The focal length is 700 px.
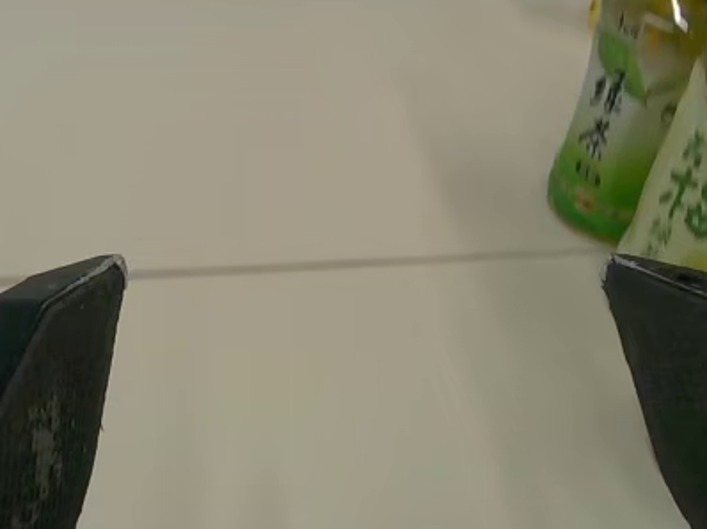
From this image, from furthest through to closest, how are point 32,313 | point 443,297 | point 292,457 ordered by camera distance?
point 443,297 > point 292,457 > point 32,313

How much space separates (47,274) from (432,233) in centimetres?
27.1

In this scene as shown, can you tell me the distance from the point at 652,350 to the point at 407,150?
1.046 feet

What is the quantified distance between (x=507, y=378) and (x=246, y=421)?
0.102 metres

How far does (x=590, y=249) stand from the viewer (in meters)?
0.348

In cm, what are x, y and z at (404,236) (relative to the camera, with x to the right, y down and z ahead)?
(2.4, -1.4, 34.3)

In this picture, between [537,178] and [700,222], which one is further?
[537,178]

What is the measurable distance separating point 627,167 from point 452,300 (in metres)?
0.101

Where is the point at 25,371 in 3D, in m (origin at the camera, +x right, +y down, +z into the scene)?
(-0.031, 0.010, 0.066)

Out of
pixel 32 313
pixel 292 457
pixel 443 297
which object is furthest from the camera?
pixel 443 297

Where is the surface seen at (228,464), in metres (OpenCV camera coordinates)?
(-0.042, 0.067, 0.240)

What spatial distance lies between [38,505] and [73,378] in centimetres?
1.5

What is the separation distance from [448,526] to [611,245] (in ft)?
0.582

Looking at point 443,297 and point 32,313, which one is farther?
point 443,297

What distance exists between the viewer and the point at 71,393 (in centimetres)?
7.8

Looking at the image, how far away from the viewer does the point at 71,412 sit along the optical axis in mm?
78

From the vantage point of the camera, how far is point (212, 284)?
0.306 meters

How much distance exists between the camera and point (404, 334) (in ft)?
0.965

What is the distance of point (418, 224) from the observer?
0.351 m

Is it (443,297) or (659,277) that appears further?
(443,297)

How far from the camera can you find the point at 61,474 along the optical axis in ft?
0.246

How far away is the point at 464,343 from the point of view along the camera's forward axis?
0.293 metres

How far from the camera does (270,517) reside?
22.7cm
